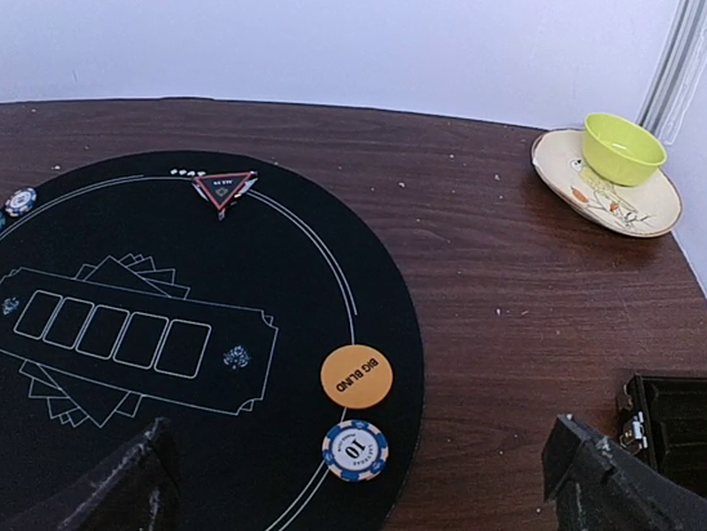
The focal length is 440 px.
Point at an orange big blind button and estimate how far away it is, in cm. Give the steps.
Position in the image: (357, 376)
Endpoints: (321, 376), (393, 376)
Span in pixels = 393 - 321 = 72 px
True span ≈ 4.9 cm
Distance = focal length × true span / span in pixels = 440 × 4.9 / 72 = 29.9 cm
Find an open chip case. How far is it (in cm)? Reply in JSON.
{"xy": [688, 409], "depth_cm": 24.0}
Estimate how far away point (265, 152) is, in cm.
47.9
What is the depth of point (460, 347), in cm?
31.1
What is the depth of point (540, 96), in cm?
55.0
